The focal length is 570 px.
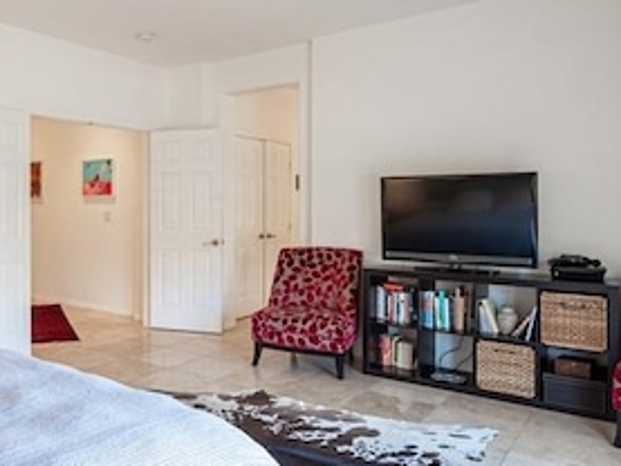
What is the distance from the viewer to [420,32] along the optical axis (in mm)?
4509

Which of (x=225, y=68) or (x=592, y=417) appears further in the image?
(x=225, y=68)

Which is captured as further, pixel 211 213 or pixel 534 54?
pixel 211 213

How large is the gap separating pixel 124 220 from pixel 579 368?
14.6 ft

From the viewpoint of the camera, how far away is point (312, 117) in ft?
16.2

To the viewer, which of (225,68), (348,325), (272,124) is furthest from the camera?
(272,124)

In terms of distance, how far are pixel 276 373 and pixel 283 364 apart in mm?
256

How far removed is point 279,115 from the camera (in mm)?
6619

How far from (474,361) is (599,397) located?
666 mm

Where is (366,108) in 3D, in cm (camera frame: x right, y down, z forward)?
(38, -101, 473)

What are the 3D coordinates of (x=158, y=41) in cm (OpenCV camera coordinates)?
(-132, -164, 462)

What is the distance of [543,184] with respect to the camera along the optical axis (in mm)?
4241

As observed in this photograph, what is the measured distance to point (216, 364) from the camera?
4.45 meters

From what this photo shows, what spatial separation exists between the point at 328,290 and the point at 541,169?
5.48ft

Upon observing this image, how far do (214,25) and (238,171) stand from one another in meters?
1.78

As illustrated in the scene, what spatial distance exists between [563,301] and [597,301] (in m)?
0.16

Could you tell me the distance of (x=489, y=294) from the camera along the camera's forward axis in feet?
14.1

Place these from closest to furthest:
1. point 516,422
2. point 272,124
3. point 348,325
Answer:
point 516,422 < point 348,325 < point 272,124

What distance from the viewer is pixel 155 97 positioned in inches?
219

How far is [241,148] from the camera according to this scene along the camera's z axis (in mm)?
5821

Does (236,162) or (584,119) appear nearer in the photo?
(584,119)

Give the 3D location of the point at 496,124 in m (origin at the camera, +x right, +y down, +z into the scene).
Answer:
(1.21, -0.77, 4.35)

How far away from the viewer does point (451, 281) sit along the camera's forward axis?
4.26m
